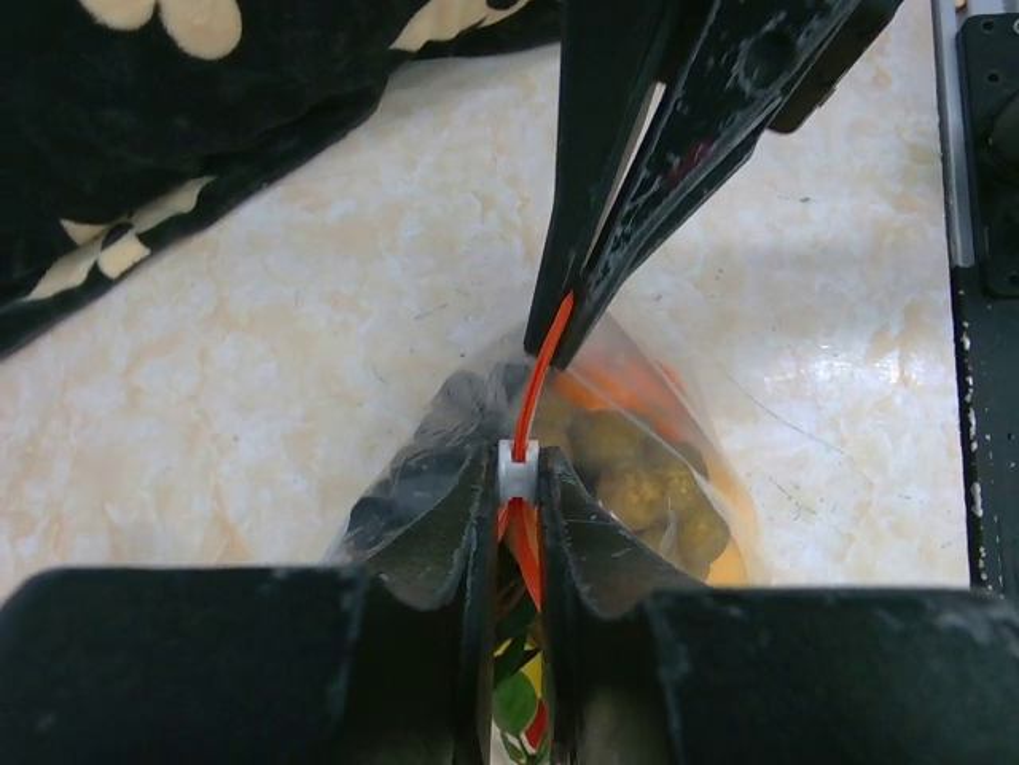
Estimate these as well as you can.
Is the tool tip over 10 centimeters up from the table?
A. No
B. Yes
B
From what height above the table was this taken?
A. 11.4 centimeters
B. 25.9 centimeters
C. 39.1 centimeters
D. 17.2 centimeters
C
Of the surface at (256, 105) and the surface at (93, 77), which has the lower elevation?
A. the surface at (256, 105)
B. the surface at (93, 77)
A
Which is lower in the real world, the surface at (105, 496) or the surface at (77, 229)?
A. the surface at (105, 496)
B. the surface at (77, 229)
A
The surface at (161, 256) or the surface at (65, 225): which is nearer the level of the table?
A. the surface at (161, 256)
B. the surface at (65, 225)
A
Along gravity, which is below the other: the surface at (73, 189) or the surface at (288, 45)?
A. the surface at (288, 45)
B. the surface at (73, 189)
B
